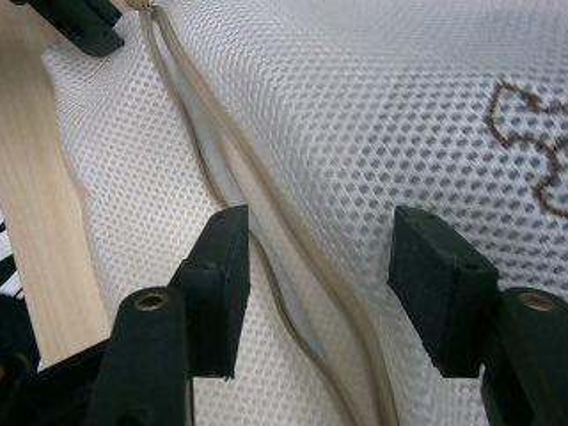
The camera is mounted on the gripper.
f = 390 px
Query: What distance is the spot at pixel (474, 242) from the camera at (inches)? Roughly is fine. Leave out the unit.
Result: 4
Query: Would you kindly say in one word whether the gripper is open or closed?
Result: Open
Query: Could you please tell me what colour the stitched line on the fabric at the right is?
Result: The stitched line is brown.
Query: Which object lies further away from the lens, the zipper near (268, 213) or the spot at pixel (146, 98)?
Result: spot at pixel (146, 98)
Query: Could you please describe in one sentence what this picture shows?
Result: A gripper with two dark fingers is positioned over a pale mesh fabric item with an unfastened zipper, resting on a light wood-look surface.
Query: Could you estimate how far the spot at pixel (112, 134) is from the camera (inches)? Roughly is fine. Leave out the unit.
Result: 8
